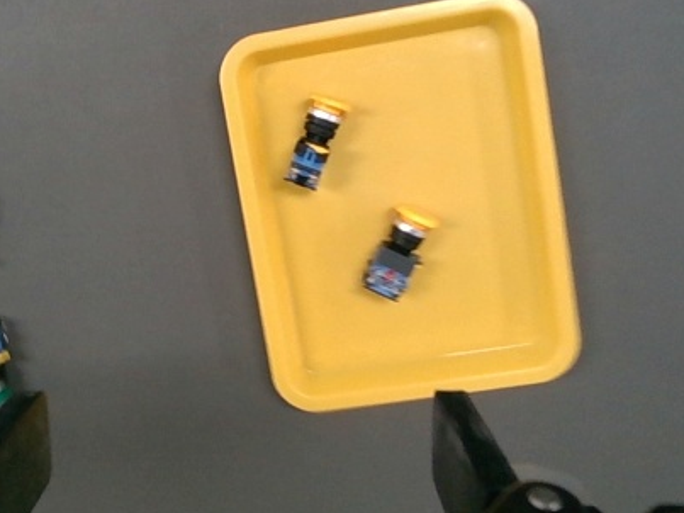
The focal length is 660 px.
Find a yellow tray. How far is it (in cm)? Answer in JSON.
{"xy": [445, 133], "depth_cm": 57.6}
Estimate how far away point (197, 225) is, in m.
0.609
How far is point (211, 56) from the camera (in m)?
0.590
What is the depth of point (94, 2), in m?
0.595
